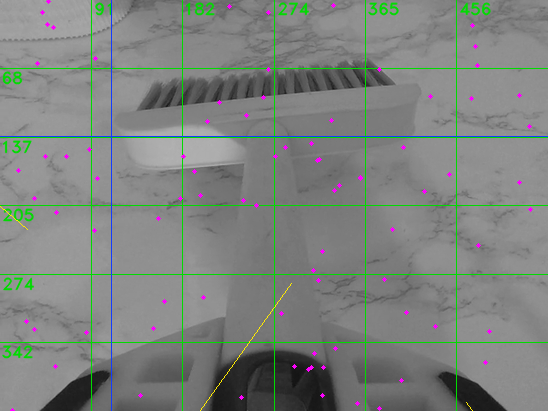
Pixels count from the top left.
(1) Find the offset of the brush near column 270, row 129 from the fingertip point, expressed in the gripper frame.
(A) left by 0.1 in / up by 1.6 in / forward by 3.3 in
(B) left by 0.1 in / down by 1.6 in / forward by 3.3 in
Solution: (A)
